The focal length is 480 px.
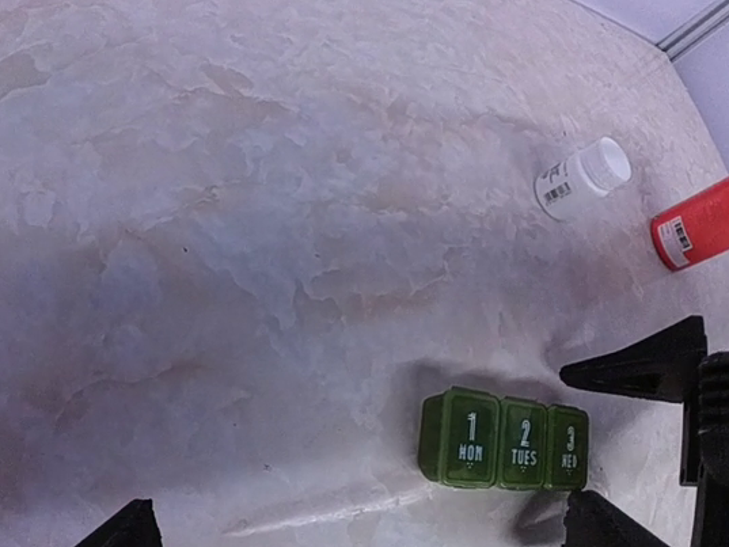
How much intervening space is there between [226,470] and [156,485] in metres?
0.027

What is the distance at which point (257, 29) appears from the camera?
0.804ft

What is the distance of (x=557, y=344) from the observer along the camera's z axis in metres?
0.258

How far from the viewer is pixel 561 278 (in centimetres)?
27.8

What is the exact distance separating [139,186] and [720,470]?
26.7 centimetres

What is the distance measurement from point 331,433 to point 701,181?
52.1 cm

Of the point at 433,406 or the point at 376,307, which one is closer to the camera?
the point at 433,406

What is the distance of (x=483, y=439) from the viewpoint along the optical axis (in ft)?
0.613

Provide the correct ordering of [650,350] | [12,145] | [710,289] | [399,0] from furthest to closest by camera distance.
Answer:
[710,289]
[399,0]
[650,350]
[12,145]

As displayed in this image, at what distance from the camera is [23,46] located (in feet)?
0.593

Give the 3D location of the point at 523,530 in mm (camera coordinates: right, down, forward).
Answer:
(80, 128, 208)

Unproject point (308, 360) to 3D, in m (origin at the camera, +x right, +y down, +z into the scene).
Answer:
(-0.023, 0.036, 0.194)

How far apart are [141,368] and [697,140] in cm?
65.4

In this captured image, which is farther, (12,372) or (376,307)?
(376,307)

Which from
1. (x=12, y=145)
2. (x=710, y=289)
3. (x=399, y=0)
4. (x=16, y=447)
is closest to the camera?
(x=16, y=447)

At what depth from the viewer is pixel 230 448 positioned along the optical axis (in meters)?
0.168

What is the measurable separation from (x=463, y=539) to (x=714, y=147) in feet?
2.112

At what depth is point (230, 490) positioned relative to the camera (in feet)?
0.532

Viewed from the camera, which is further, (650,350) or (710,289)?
(710,289)

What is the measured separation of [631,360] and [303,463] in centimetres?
16.3

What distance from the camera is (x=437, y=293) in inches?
9.17

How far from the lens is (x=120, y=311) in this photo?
16.7 centimetres

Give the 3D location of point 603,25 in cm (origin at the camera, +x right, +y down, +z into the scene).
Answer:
(29.6, -31.0, 49.0)
